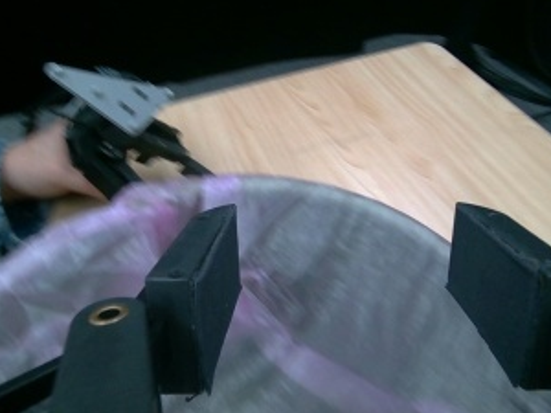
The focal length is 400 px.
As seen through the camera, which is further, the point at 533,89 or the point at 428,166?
the point at 533,89

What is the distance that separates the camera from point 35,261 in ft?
0.493

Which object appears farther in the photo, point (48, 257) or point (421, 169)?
point (421, 169)

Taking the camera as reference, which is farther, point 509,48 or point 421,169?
point 509,48

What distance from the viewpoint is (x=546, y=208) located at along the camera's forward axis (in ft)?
1.303

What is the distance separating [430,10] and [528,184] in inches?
48.34

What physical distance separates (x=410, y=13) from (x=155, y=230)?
1.494 meters

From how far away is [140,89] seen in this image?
0.344m

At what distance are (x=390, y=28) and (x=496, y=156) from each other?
3.595 ft

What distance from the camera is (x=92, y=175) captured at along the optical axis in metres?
0.361

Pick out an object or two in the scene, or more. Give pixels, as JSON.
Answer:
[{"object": "bag", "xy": [61, 259]}]

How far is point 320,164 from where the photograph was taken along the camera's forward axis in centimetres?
45.6

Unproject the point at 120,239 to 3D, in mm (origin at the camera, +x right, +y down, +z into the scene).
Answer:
(-60, 13, 161)

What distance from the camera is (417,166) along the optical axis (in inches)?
17.56

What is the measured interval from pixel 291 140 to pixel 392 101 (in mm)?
154

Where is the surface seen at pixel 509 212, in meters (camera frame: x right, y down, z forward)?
(0.245, 0.006, 0.397)

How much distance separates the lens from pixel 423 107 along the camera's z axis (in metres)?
0.512

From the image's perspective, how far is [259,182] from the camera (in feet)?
0.583
